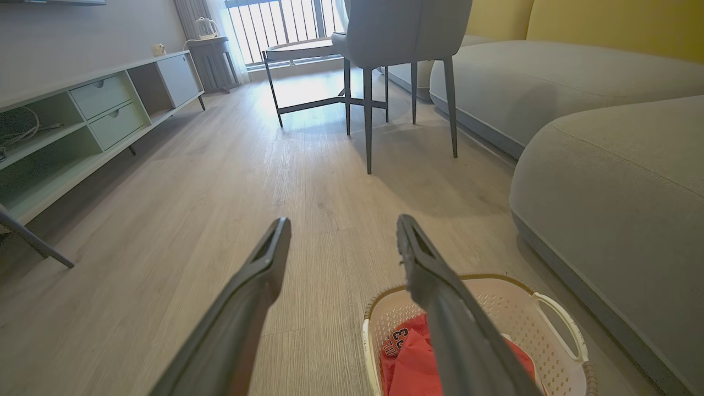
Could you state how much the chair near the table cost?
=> The photograph cannot show its price.
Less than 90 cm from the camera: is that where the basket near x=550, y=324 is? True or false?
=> true
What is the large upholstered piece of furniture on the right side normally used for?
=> Sitting or lounging.
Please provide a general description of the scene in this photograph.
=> The photograph shows a living room with a wooden-looking floor, a long low cabinet on the left and a pale upholstered sofa on the right. A chair and a table stand further back, near a bright window with railings. In the foreground, the gripper's two dark fingers extend into view, with a light-coloured basket containing red fabric at the lower right.
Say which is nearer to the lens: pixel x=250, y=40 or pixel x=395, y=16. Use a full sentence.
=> Of pixel x=250, y=40 and pixel x=395, y=16, nearest the camera position is pixel x=395, y=16.
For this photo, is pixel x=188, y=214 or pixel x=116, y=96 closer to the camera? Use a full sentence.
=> Between pixel x=116, y=96 and pixel x=188, y=214, the nearer to the camera turns out to be pixel x=188, y=214.
